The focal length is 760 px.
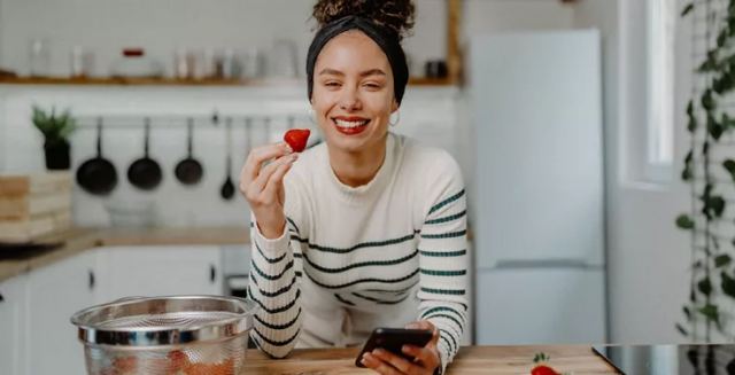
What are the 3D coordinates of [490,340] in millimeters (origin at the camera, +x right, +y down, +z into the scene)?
(494, 612, 3041)

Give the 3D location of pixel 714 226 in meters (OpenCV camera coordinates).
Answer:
(0.99, 0.11, 2.17)

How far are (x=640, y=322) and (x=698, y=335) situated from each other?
513 mm

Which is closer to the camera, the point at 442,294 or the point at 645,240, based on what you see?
the point at 442,294

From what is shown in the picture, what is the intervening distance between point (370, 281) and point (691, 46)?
1.39m

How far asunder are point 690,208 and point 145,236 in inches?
80.0

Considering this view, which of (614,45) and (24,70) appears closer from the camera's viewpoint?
(614,45)

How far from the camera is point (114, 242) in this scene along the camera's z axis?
9.84ft

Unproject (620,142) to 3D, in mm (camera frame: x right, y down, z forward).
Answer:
(968, -171, 2902)

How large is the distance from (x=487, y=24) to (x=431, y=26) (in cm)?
26

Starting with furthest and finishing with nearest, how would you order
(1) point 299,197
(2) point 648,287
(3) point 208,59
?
1. (3) point 208,59
2. (2) point 648,287
3. (1) point 299,197

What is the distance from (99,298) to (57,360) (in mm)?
471

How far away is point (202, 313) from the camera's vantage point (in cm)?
104

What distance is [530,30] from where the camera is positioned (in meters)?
3.58

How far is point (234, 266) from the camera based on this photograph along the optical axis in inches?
120

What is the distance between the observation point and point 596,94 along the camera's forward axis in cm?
299

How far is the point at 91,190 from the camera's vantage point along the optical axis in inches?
140

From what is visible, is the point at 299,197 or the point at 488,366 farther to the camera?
the point at 299,197

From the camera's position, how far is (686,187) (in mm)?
2332

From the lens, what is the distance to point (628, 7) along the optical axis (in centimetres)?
287

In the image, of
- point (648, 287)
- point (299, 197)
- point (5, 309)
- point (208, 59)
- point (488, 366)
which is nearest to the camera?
point (488, 366)

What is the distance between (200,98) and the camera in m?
3.59

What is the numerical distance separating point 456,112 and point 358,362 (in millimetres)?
2655
